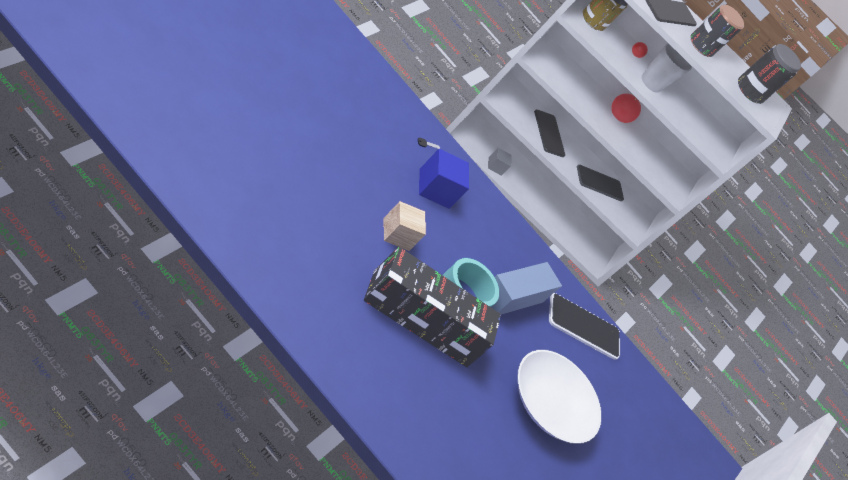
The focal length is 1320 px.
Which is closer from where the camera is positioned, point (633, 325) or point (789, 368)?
point (633, 325)

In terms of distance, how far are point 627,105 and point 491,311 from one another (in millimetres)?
1367

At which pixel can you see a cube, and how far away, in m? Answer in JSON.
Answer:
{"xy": [444, 178], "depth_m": 2.243}

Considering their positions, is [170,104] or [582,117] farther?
[582,117]

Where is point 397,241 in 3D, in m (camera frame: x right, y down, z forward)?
(-0.044, 0.002, 2.160)

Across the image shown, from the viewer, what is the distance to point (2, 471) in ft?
7.331

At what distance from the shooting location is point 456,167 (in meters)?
2.274

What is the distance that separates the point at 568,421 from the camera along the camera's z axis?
7.083 feet

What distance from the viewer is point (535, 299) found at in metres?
2.254

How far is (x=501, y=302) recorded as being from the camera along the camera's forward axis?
2187 millimetres

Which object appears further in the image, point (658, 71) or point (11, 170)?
point (658, 71)

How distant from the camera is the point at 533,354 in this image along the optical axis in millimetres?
2159

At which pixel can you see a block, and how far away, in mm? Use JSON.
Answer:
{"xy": [404, 226], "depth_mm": 2131}

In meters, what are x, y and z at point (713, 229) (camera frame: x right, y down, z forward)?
(0.880, -0.032, 3.998)

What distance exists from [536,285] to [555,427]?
0.247m

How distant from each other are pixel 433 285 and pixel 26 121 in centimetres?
110.0

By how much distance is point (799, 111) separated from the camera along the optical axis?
15.776ft

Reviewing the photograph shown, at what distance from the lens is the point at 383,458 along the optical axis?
189.3cm

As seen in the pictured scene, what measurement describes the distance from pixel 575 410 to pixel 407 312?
0.350 meters
